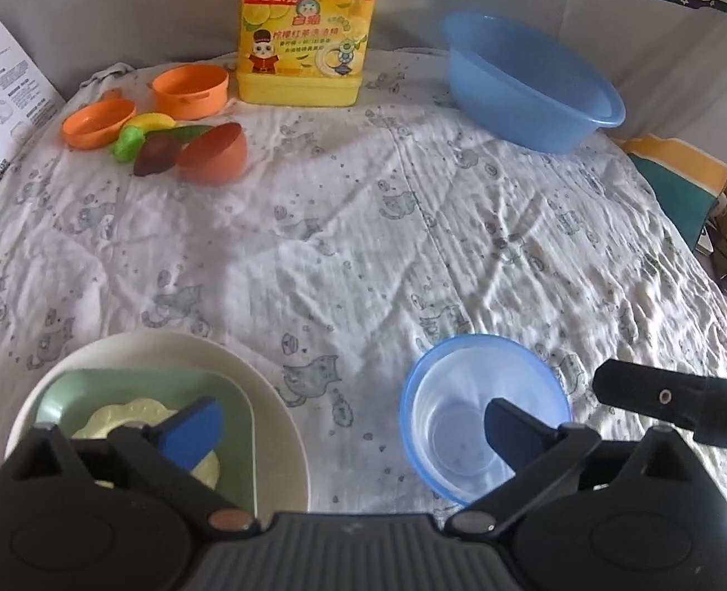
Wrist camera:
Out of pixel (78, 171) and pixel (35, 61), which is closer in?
Pixel (78, 171)
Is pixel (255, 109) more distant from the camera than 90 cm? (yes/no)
No
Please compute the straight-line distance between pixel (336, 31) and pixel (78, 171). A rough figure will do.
31 cm
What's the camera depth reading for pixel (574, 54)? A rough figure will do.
50 cm
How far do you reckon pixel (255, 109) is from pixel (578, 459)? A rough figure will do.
46 cm
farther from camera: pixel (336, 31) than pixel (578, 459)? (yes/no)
Yes
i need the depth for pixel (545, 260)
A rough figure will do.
36 cm
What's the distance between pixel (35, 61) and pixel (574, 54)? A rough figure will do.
86 cm
